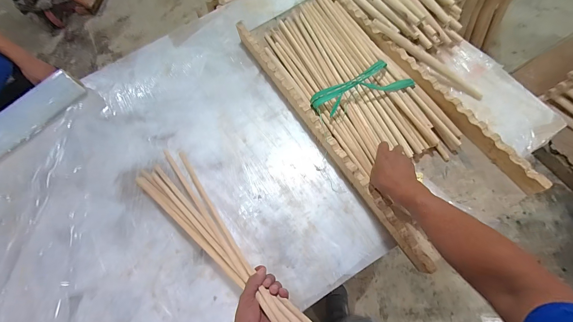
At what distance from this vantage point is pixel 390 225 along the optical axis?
0.58 metres

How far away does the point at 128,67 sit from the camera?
0.89m

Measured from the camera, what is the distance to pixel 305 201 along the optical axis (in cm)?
67.2

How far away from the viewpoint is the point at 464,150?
0.65 metres

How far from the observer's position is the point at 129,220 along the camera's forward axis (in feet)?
2.27

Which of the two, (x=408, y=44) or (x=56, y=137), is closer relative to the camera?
(x=408, y=44)

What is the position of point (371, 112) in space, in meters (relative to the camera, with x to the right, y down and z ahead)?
(0.236, -0.133, 0.698)

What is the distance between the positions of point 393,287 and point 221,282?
1.00 meters

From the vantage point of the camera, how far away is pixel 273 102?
0.79 meters

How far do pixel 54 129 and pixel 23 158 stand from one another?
0.388ft

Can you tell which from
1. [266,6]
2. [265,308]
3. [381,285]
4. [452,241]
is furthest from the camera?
[381,285]

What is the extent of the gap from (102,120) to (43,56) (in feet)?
6.55

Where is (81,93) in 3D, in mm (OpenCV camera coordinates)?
(-698, -230, 857)

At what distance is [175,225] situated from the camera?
2.107 feet

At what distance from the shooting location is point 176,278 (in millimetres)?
630

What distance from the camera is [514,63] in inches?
63.94

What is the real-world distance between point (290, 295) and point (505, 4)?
1.78m

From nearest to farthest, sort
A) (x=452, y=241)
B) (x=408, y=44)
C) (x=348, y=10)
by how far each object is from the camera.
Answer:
(x=452, y=241) < (x=408, y=44) < (x=348, y=10)

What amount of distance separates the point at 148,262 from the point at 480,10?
1774 millimetres

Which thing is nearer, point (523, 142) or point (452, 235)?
point (452, 235)

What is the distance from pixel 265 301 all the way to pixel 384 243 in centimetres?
31.8

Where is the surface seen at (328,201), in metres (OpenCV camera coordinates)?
(0.110, 0.108, 0.666)

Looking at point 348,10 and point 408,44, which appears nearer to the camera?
point 408,44
